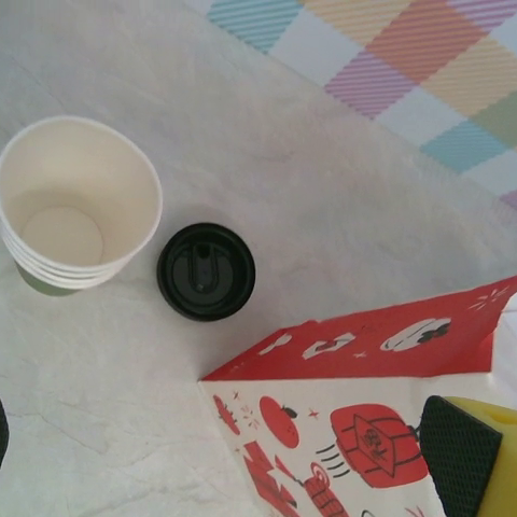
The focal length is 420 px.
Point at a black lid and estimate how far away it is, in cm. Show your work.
Pixel: (206, 268)
Endpoints: (157, 271), (254, 271)
Span in pixels = 254 − 157 = 97 px
Physical span ≈ 9.0 cm
Depth = focal length × physical span ÷ span in pixels = 420 × 9.0 ÷ 97 = 39.0 cm
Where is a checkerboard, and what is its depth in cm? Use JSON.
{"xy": [459, 75], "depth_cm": 49.5}
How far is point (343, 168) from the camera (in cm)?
53.9
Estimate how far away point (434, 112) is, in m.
0.550
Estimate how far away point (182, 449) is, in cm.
36.8
